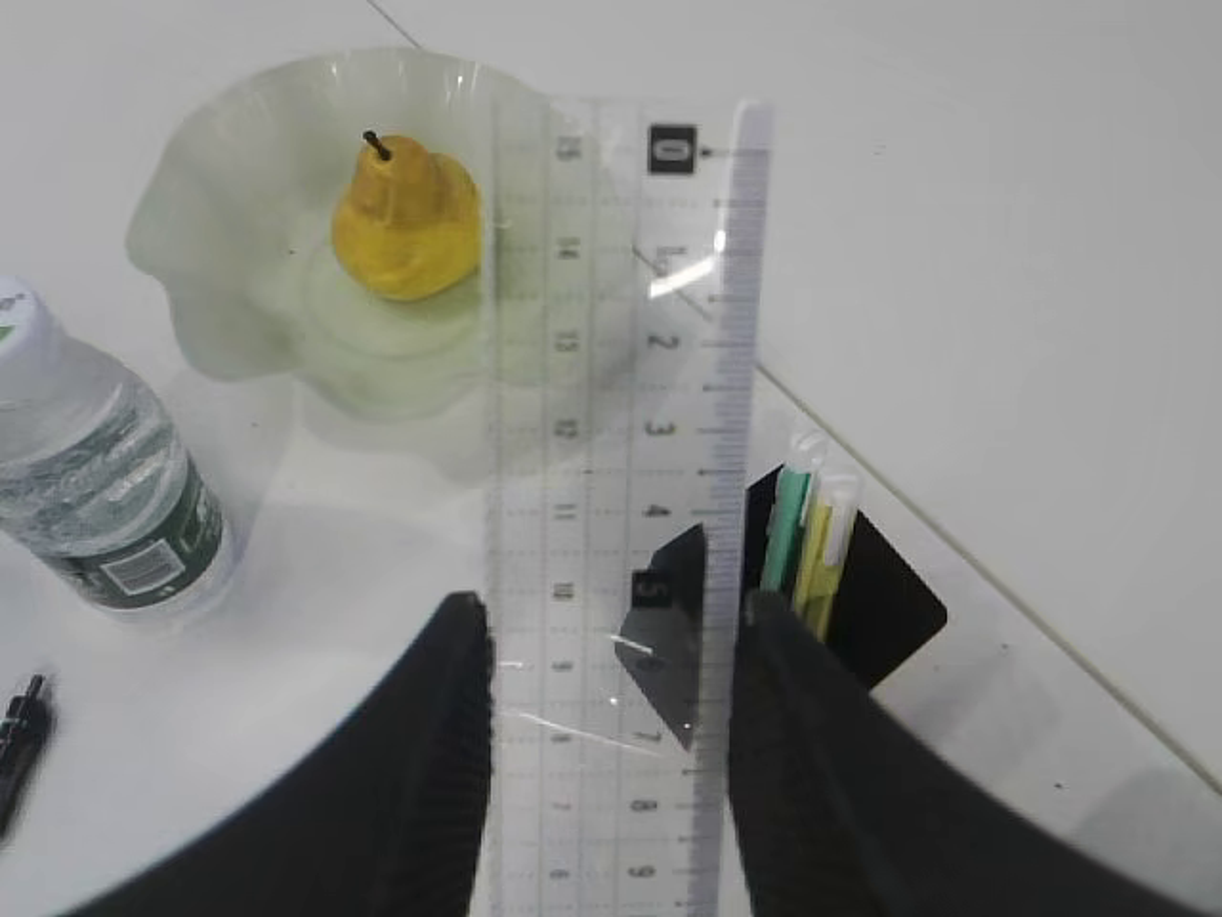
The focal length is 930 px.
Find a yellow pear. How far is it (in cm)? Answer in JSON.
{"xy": [405, 224], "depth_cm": 42.3}
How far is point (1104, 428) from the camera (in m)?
0.482
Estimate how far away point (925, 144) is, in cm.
57.6
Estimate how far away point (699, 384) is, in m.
0.114
